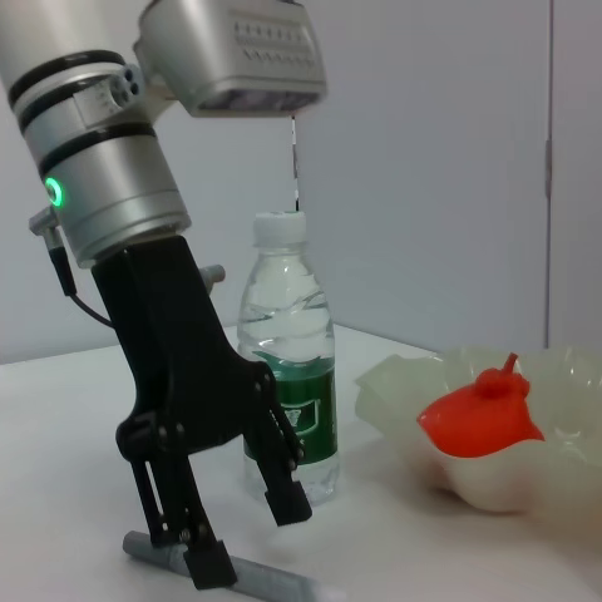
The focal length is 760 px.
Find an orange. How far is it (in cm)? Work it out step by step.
Position in the image: (480, 414)
Opposite edges: (440, 450), (526, 397)
Size in the image = √((526 − 440)² + (450 − 397)²) = 101 px
Real size ≈ 6.1 cm
Distance from the camera = focal length × real size ÷ size in the image = 760 × 6.1 ÷ 101 = 45.9 cm
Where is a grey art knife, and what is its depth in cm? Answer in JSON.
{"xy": [252, 578], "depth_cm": 38.0}
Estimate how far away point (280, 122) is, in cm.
98.8
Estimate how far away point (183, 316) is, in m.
0.335
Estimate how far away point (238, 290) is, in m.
1.012
